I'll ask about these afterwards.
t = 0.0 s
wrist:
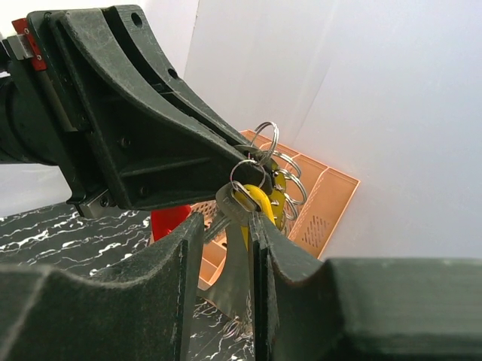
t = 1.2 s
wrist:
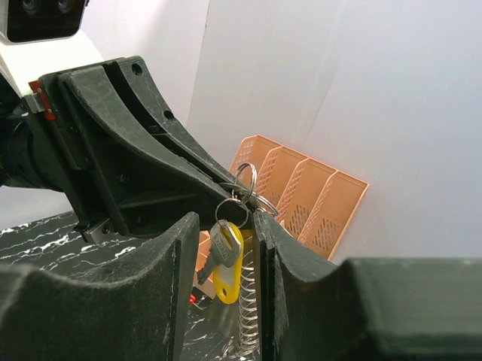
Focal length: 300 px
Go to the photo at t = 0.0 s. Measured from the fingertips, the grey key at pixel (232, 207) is 7 mm away.
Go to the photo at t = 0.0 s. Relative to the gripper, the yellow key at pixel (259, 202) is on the right.
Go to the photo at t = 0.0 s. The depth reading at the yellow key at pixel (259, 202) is 147 mm.
